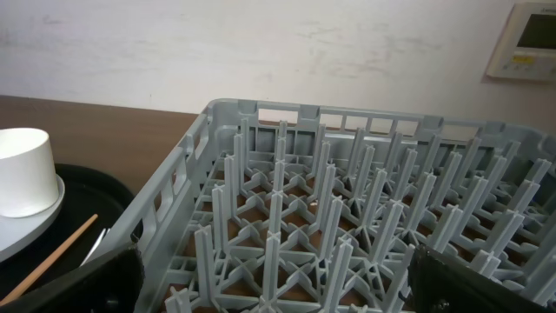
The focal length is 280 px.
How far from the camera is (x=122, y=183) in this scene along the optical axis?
363 millimetres

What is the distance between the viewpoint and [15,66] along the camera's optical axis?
63.0 centimetres

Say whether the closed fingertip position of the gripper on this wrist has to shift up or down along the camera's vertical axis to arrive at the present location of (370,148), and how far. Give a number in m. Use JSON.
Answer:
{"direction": "up", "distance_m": 0.045}

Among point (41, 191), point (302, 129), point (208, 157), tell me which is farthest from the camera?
point (302, 129)

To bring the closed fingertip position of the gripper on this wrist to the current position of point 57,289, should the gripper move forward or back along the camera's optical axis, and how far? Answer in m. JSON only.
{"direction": "back", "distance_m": 0.033}

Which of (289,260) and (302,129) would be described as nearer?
(289,260)

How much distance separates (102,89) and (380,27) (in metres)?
0.605

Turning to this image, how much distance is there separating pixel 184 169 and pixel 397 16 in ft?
1.542

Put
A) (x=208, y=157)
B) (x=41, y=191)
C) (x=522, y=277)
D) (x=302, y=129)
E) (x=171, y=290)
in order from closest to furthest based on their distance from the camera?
1. (x=171, y=290)
2. (x=522, y=277)
3. (x=41, y=191)
4. (x=208, y=157)
5. (x=302, y=129)

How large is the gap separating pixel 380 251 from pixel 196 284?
181 mm

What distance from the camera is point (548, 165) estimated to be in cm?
35.4

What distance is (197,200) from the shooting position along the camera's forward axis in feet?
1.128

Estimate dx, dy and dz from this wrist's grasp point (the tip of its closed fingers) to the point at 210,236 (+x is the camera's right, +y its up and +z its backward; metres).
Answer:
(-0.051, -0.029, -0.130)

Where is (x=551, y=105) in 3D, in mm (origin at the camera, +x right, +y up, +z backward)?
(556, 101, -564)

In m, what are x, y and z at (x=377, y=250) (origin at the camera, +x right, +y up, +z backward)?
(0.103, -0.096, -0.282)

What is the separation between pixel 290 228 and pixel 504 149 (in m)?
0.349

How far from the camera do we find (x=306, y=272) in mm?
271

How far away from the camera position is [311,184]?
0.407 m

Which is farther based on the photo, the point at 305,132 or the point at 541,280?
the point at 305,132

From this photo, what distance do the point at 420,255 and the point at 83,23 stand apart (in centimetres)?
72.1

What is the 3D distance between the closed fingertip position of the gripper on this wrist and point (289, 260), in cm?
20.2

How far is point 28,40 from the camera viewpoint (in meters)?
0.600

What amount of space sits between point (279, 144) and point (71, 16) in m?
0.524

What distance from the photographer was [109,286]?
0.077m

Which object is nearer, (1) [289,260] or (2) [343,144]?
(1) [289,260]

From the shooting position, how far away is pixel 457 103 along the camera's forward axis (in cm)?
57.8

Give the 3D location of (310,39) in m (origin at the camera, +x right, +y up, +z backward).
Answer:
(0.068, 0.225, -0.546)
